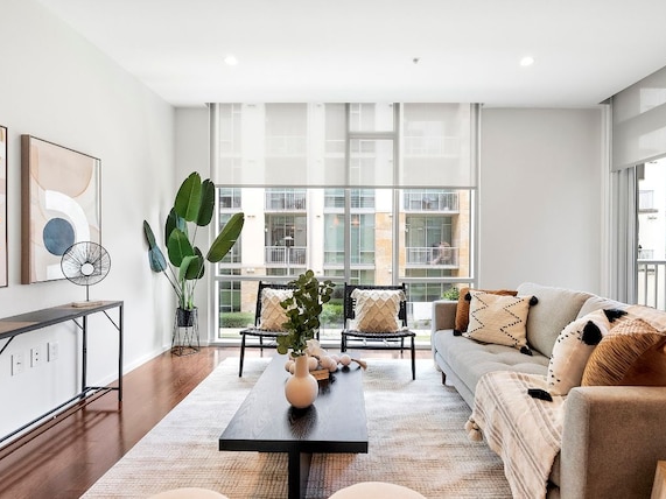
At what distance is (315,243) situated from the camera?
517 centimetres

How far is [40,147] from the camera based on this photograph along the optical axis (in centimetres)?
295

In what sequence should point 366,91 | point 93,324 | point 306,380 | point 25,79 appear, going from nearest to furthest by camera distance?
1. point 306,380
2. point 25,79
3. point 93,324
4. point 366,91

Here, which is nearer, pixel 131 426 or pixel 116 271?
pixel 131 426

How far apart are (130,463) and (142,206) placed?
2.65 m

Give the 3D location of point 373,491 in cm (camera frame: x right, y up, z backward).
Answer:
(12, -73, -136)

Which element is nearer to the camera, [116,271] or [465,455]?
[465,455]

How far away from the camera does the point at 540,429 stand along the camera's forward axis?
1734 millimetres

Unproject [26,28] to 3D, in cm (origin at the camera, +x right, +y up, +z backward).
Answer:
(-190, 137, -289)

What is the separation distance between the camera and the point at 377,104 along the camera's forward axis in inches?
198

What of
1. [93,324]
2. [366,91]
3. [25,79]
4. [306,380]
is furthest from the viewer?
[366,91]

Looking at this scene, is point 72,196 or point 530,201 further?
point 530,201

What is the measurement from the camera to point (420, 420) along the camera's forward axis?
2.94 metres

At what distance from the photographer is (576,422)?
1497 mm

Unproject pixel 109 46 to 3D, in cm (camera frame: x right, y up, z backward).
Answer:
(-173, 158, -360)

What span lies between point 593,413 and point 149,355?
4109 mm

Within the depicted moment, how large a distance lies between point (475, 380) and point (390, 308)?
160cm

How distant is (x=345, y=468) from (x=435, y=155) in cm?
358

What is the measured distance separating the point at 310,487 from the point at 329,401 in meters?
0.39

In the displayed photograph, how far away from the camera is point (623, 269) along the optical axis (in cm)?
470

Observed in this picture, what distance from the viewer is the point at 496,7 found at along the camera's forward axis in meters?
2.92

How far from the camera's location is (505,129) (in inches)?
198

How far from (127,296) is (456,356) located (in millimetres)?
2899
